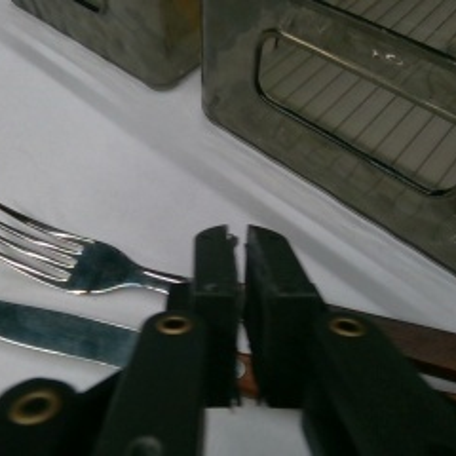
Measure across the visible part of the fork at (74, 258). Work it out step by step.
True size ≈ 2.3 cm
Endpoints: (62, 289), (83, 237)
Size in pixels = √((83 − 62)² + (289 − 237)²) = 56 px
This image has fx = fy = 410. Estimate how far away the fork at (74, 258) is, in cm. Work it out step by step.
Depth = focal length × true size ÷ size in pixels = 410 × 2.3 ÷ 56 = 16.8 cm
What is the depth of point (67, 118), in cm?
21.3
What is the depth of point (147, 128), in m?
0.207
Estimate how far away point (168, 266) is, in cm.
16.6
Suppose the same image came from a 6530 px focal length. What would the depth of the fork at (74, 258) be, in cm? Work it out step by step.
Depth = focal length × true size ÷ size in pixels = 6530 × 2.3 ÷ 56 = 268.2 cm
